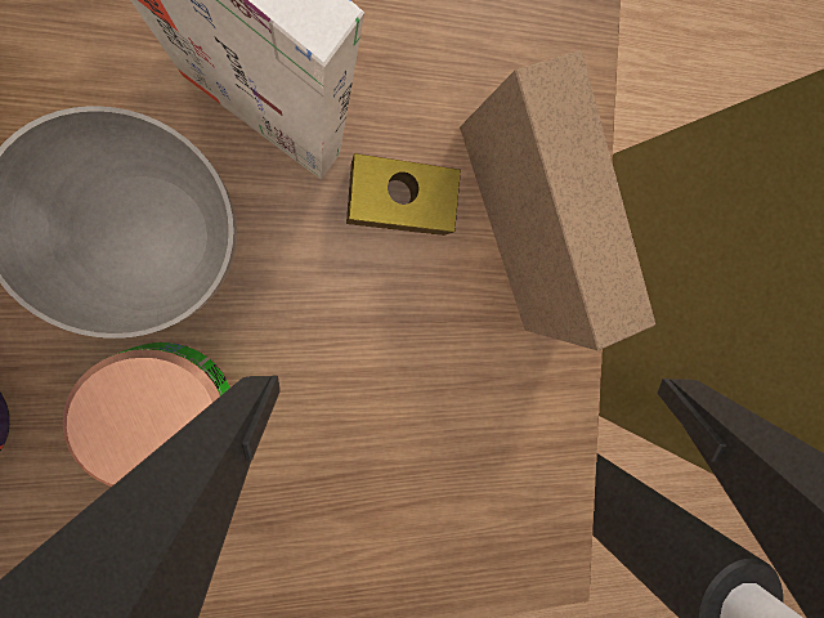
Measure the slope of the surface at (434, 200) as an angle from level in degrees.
0
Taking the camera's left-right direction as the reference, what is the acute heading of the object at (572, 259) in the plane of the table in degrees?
70
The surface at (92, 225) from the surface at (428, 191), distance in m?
0.21
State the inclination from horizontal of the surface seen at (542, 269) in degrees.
90
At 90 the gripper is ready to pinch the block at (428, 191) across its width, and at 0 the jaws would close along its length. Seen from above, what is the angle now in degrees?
5
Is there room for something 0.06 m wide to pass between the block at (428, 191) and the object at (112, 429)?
yes
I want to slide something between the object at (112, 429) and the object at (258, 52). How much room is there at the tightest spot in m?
0.14
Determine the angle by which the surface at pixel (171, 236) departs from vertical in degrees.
90
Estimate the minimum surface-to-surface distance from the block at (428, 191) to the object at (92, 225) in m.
0.07
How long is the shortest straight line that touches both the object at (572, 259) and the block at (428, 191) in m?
0.02
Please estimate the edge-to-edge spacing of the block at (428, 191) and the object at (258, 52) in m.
0.01
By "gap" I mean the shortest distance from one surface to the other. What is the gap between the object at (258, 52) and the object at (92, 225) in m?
0.03
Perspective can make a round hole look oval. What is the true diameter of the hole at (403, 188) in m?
0.02
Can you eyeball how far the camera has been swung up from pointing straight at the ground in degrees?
13
